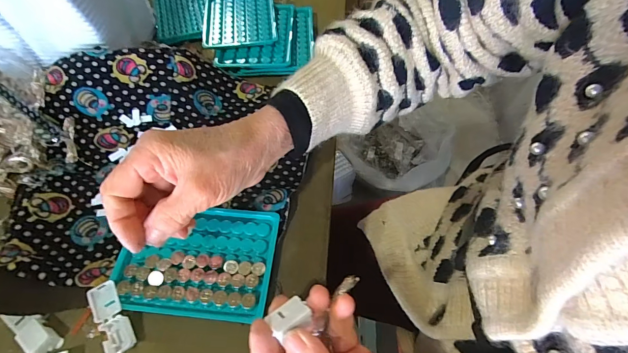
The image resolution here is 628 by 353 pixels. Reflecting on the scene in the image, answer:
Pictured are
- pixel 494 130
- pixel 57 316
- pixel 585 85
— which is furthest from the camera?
pixel 494 130

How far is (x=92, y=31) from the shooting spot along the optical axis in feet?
1.16

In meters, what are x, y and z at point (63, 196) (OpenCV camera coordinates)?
(-0.242, 0.020, 0.328)

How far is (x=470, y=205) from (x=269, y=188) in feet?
0.71

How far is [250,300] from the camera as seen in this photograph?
0.27 metres

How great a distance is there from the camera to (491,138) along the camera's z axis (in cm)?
123.0

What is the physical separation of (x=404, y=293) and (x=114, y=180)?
28.3 centimetres

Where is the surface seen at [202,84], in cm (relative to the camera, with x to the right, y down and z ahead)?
(-12.7, -10.5, 38.3)

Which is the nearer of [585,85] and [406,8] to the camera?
[585,85]

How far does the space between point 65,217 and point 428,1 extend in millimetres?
388

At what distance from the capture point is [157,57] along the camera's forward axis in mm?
360

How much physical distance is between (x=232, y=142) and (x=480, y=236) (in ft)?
0.65

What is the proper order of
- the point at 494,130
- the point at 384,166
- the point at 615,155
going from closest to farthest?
the point at 615,155, the point at 384,166, the point at 494,130

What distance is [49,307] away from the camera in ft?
0.92

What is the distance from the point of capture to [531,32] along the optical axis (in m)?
0.24

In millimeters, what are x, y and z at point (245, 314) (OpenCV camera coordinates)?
(-54, 111, 272)

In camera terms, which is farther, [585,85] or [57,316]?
[57,316]

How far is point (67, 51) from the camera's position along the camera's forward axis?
376 mm

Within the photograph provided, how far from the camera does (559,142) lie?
0.19 m

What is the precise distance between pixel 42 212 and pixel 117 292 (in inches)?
4.61

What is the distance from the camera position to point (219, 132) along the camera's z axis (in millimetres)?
238

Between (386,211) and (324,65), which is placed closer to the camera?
(324,65)

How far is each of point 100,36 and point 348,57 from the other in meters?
0.28
